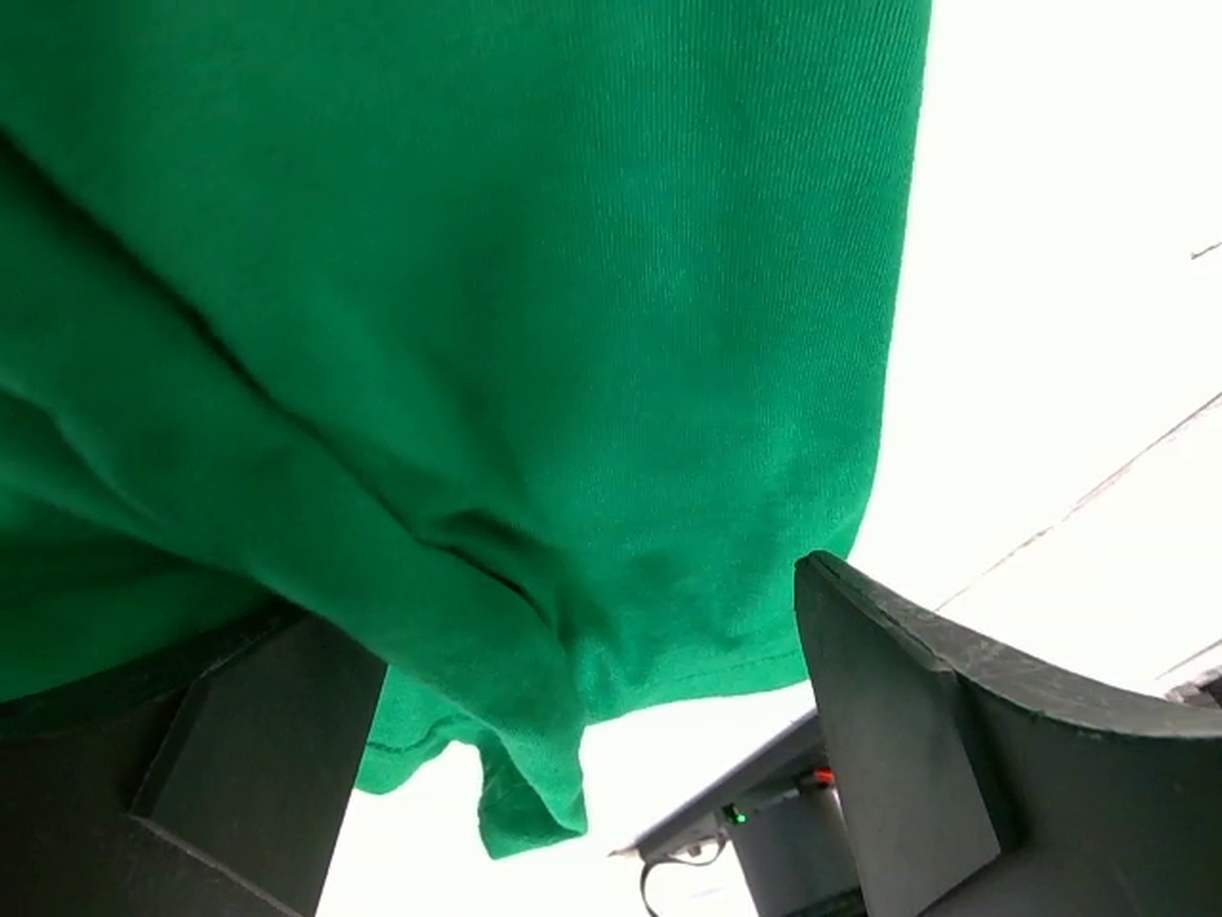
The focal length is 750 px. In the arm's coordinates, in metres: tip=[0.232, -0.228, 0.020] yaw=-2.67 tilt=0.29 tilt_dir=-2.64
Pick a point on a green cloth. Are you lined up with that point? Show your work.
Green cloth: pixel (455, 325)
Spot straight below the gripper: (587, 550)
Gap right in the image ≈ -0.017 m
Gap up in the image ≈ 0.060 m
Image right, in the arm's axes = (cos(yaw), sin(yaw)) = (cos(-2.67), sin(-2.67)) = (-0.891, -0.454)
Image up, in the arm's axes = (-sin(yaw), cos(yaw)) = (0.454, -0.891)
Move = gap right · image right + gap up · image up = -0.017 · (-0.891, -0.454) + 0.060 · (0.454, -0.891) = (0.042, -0.046) m
Goal = tip + move = (0.232, -0.228) + (0.042, -0.046) = (0.274, -0.274) m
Length of the move = √(0.042² + (-0.046)²) = 0.062 m
Lined up (within 0.02 m)? 0.062 ≥ 0.02, so no
